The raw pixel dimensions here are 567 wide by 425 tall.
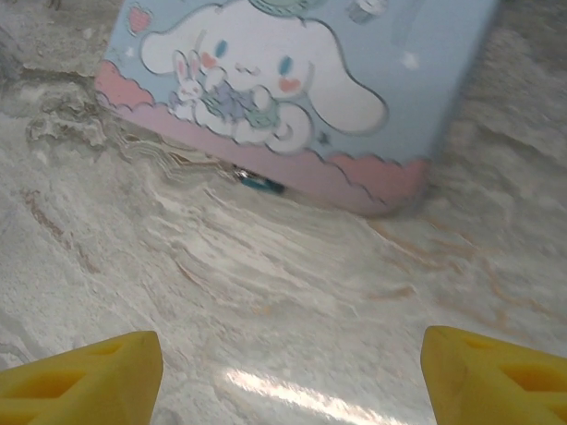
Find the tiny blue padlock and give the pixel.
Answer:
(258, 181)

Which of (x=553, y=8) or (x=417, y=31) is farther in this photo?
(x=553, y=8)

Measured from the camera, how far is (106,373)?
70mm

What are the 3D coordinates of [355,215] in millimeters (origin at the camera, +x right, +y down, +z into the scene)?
(42, 2, 207)

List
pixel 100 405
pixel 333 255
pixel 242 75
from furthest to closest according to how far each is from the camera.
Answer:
pixel 333 255
pixel 242 75
pixel 100 405

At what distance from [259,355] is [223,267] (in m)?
0.060

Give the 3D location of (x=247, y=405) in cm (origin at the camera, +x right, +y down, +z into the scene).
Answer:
(-2.3, 12.0, 22.5)

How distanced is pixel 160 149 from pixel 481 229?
21.9 centimetres

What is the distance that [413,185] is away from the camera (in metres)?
0.126

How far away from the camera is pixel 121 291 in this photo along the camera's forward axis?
0.273 meters

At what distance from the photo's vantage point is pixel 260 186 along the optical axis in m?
0.203

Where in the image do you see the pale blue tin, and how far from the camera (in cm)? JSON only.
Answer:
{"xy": [295, 72], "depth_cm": 14.7}

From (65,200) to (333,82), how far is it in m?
0.266

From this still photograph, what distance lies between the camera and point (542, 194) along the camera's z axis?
0.565 ft

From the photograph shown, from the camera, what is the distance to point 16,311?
1.048 ft

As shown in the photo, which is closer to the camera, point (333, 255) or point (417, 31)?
point (417, 31)

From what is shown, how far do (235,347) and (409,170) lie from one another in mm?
164

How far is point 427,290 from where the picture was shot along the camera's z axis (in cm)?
18.9

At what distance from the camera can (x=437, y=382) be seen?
86 millimetres
